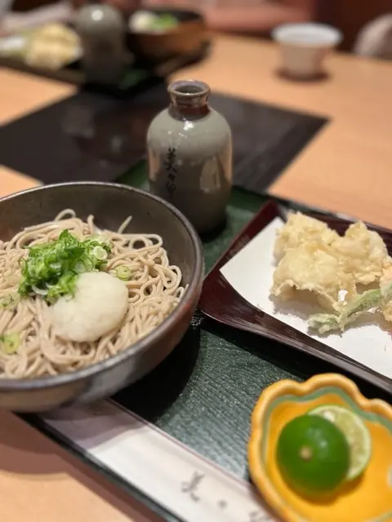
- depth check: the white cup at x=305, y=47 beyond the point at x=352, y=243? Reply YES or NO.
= YES
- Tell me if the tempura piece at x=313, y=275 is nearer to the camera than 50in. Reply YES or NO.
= YES
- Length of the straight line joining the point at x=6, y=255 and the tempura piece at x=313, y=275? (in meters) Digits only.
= 0.253
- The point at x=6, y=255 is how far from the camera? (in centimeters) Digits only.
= 65.0
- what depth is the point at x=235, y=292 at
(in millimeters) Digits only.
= 647
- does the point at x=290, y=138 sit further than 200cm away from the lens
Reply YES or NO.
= NO
